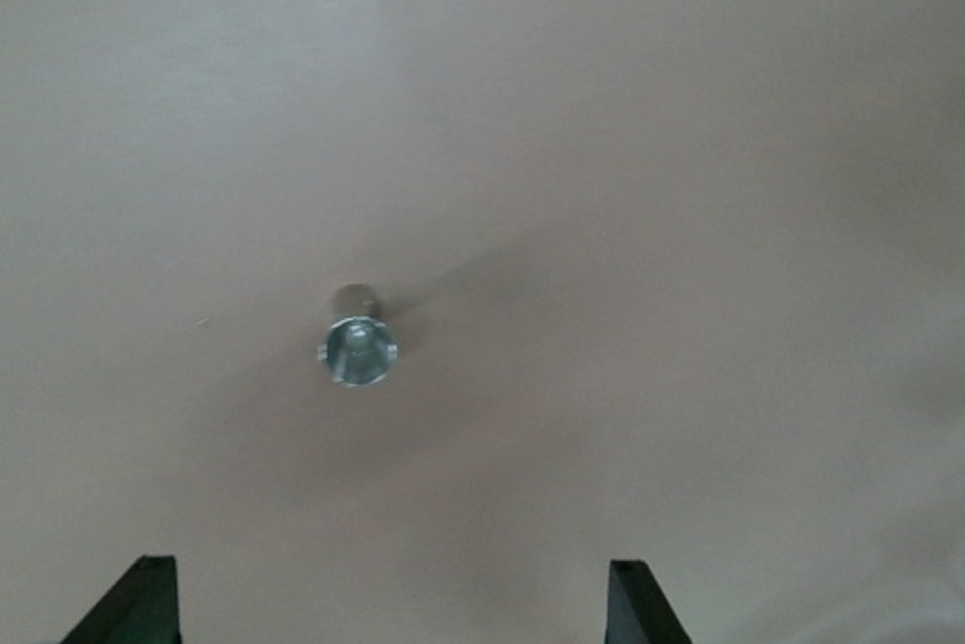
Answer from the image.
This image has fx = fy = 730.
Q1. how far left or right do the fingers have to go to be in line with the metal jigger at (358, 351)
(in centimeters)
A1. 4.8 cm to the left

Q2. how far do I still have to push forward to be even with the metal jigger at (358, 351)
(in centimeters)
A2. 33.3 cm

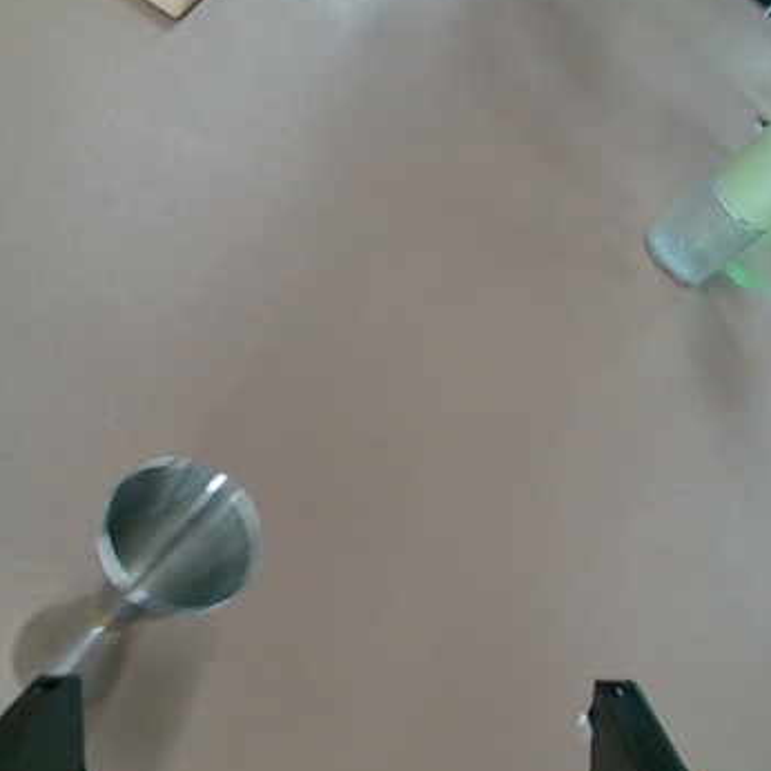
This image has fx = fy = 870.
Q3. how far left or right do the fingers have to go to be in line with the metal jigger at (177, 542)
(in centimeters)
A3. 5.8 cm to the left

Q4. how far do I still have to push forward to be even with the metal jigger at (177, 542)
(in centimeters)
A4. 10.5 cm

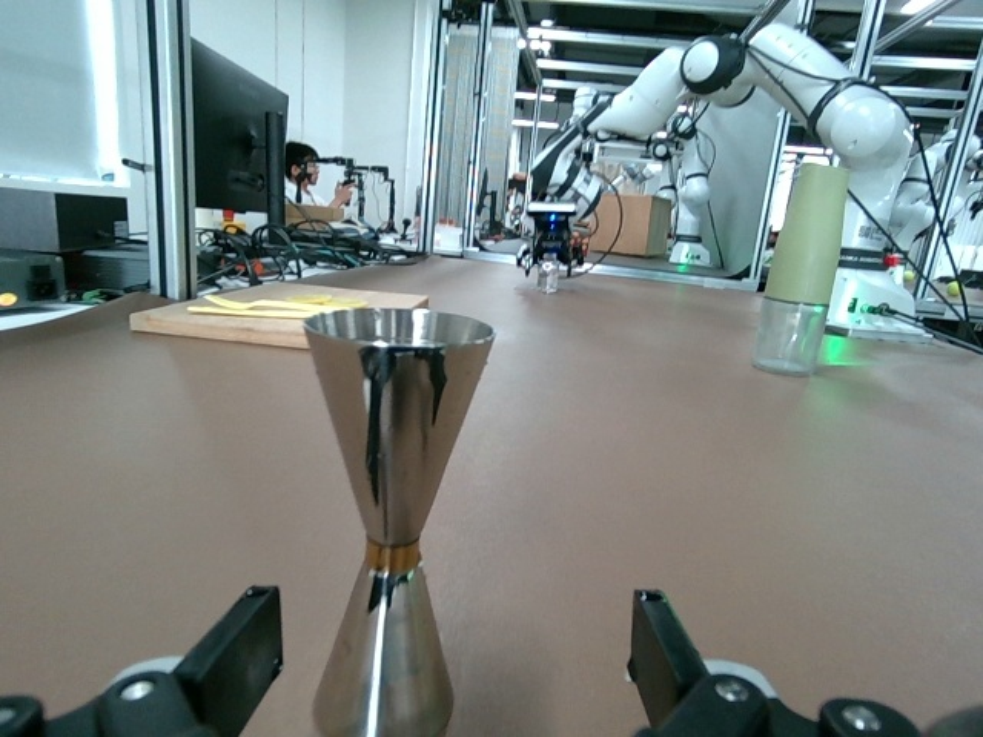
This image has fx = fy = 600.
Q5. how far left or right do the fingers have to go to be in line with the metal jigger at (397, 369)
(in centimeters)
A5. 1.1 cm to the left

